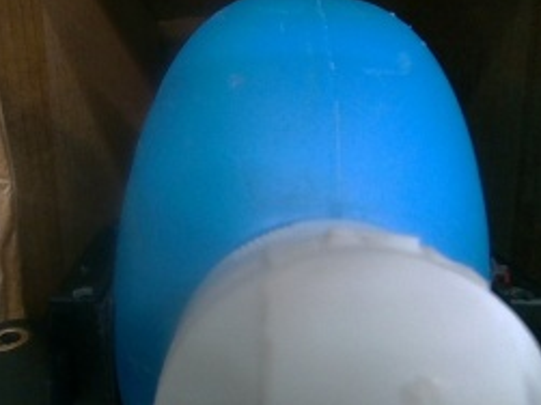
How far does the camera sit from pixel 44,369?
6.1 centimetres

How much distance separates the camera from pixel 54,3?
7.8 centimetres

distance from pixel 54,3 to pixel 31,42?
1.3 centimetres

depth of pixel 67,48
8.3 centimetres

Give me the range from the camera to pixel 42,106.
7.3 centimetres

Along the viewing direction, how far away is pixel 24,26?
6.7 centimetres

